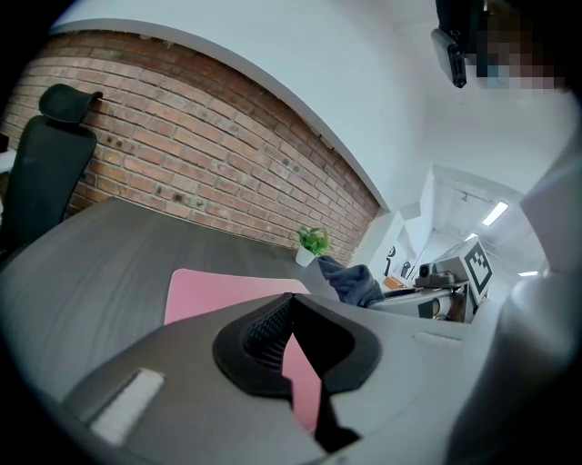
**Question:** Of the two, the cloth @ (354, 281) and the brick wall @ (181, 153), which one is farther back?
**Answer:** The brick wall is the farther one.

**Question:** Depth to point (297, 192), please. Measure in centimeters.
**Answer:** 76.1 centimetres from the camera.

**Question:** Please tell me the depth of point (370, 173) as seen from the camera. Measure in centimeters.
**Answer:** 80.7 centimetres from the camera.

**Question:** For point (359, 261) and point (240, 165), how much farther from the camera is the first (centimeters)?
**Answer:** About 76.7 centimetres further away.

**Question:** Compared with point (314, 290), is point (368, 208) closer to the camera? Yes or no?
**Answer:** no

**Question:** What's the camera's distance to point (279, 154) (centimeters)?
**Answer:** It's roughly 62.6 centimetres from the lens.

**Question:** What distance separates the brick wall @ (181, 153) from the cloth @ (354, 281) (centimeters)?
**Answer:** About 68.9 centimetres, straight-line.

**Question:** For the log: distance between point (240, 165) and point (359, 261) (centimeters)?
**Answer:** Estimated: 135.8 centimetres.

